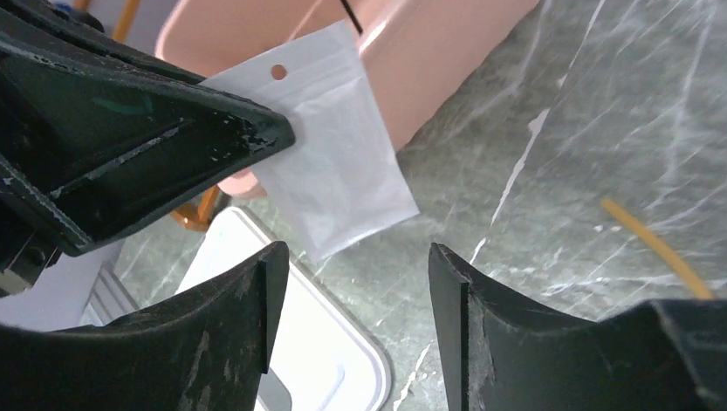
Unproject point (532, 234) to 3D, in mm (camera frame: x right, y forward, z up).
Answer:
(129, 284, -22)

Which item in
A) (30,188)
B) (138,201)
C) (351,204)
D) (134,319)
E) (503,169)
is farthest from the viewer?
(503,169)

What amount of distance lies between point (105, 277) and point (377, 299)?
50.7 cm

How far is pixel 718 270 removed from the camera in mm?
223

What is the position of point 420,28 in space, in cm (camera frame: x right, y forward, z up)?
(3.4, 22.3, 10.5)

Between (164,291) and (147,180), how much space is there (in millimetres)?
456

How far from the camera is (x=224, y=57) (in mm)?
375

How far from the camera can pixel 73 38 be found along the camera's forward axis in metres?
0.120

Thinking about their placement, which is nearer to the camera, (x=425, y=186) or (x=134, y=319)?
(x=134, y=319)

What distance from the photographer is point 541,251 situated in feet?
0.915

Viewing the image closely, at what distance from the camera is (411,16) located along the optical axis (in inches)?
8.21

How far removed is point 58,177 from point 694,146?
336 mm

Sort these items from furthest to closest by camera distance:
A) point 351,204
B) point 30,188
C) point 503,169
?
point 503,169, point 351,204, point 30,188

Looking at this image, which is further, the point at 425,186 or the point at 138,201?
the point at 425,186

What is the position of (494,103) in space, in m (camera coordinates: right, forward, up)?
(0.111, 0.316, 0.086)

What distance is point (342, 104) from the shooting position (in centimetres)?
14.8

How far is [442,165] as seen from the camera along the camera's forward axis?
13.11 inches

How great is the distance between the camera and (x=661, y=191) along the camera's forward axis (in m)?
0.245

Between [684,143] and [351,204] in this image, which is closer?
[351,204]

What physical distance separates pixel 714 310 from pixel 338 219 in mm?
148

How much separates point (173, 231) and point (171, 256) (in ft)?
0.117

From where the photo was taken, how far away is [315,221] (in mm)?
174

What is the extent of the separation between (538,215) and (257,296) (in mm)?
236
